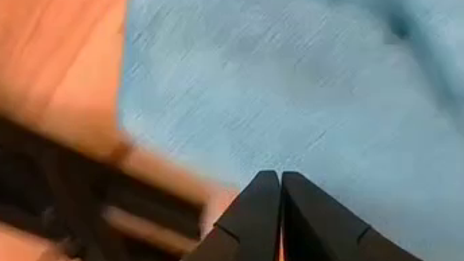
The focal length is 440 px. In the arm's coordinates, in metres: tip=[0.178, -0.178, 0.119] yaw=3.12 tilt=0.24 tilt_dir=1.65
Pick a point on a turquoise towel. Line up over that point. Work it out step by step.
Turquoise towel: at (343, 58)
Going straight down, the gripper lands at: (269, 95)
Error right in the image ≈ 0.026 m
Error up in the image ≈ 0.011 m
Image right, in the arm's axes = (cos(yaw), sin(yaw)) = (cos(3.12), sin(3.12)) = (-1.000, 0.022)
Image up, in the arm's axes = (-sin(yaw), cos(yaw)) = (-0.022, -1.000)
Move = error right · image right + error up · image up = 0.026 · (-1.000, 0.022) + 0.011 · (-0.022, -1.000) = (-0.026, -0.010) m
New position = tip + move = (0.178, -0.178) + (-0.026, -0.010) = (0.152, -0.188) m
Distance to move = √((-0.026)² + (-0.010)²) = 0.028 m
Lined up already (within 0.02 m)? 0.028 ≥ 0.02, so no
